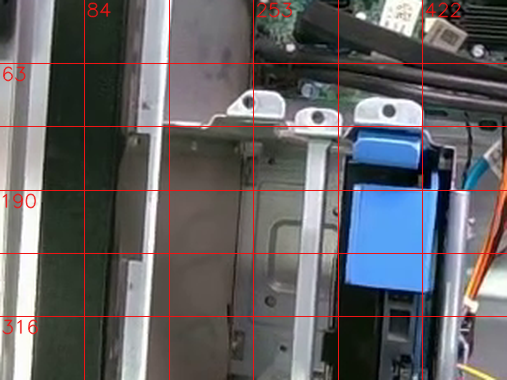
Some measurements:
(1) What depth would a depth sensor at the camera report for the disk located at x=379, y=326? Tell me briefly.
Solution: Looks like 16.7 cm.
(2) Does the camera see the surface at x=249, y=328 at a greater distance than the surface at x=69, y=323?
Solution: Yes
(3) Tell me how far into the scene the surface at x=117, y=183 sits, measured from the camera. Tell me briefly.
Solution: Around 16.5 cm.
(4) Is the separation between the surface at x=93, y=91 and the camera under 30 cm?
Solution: Yes
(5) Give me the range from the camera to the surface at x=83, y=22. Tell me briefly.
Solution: The camera is 16.5 cm from the surface at x=83, y=22.
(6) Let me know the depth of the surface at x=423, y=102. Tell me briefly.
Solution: The depth is 22.6 cm.
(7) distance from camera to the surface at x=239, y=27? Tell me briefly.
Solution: Depth: 29.9 cm.
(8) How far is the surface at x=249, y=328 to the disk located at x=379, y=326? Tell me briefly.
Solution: About 17.3 cm.
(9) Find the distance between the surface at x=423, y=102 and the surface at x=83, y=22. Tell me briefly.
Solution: Looks like 11.9 cm.
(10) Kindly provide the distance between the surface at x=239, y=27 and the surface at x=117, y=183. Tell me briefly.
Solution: Somewhere around 15.4 cm.
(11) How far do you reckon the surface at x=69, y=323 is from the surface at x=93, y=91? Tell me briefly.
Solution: Around 5.7 cm.
